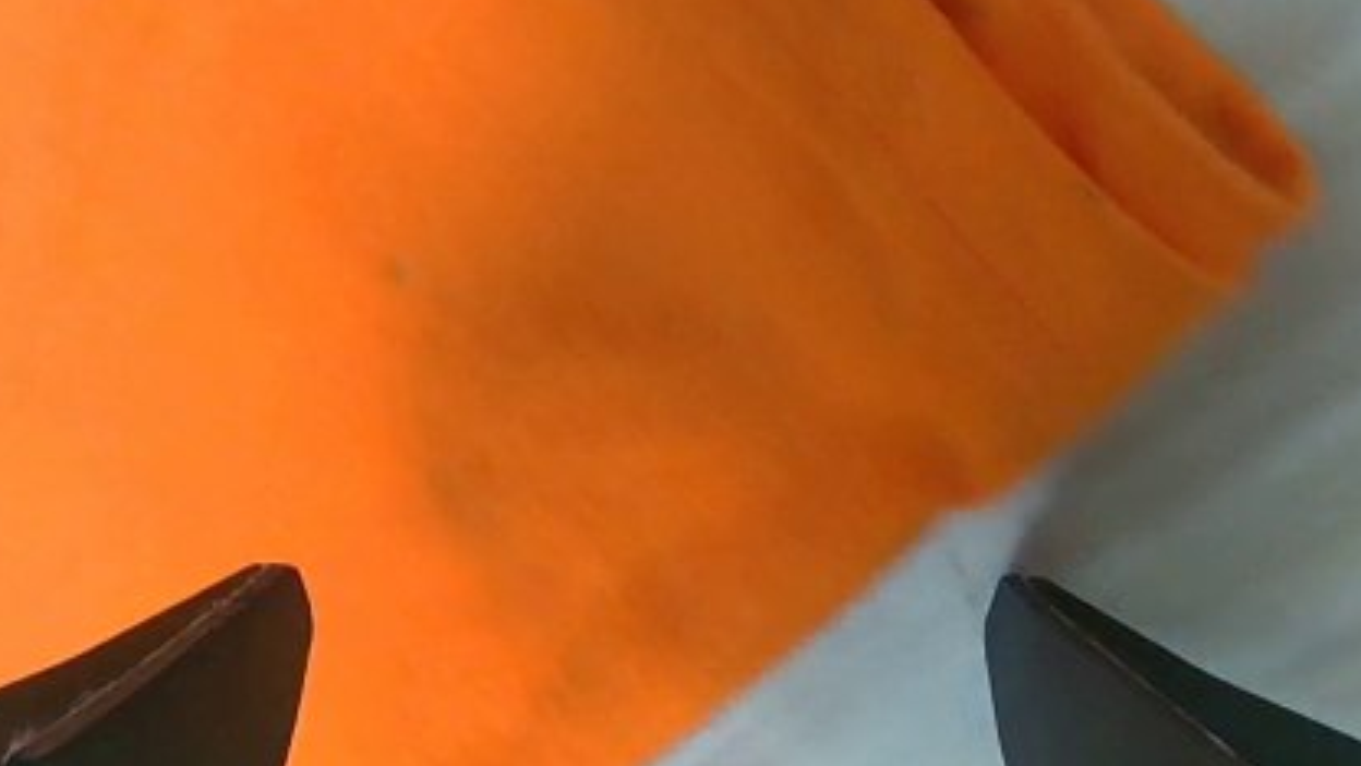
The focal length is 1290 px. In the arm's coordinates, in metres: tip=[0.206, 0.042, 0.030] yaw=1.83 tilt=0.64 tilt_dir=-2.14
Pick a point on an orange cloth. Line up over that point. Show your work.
Orange cloth: at (531, 155)
Where the gripper would land: (702, 548)
Offset right in the picture ≈ -0.023 m
Offset up in the picture ≈ 0.047 m
Picture right, in the arm's axes = (cos(yaw), sin(yaw)) = (cos(1.83), sin(1.83)) = (-0.256, 0.967)
Picture up, in the arm's axes = (-sin(yaw), cos(yaw)) = (-0.967, -0.256)
Move = offset right × picture right + offset up × picture up = -0.023 × (-0.256, 0.967) + 0.047 × (-0.967, -0.256) = (-0.040, -0.034) m
Goal = tip + move = (0.206, 0.042) + (-0.040, -0.034) = (0.166, 0.008) m
Distance to move = √((-0.040)² + (-0.034)²) = 0.052 m
Already lined up (within 0.02 m)? 0.052 ≥ 0.02, so no
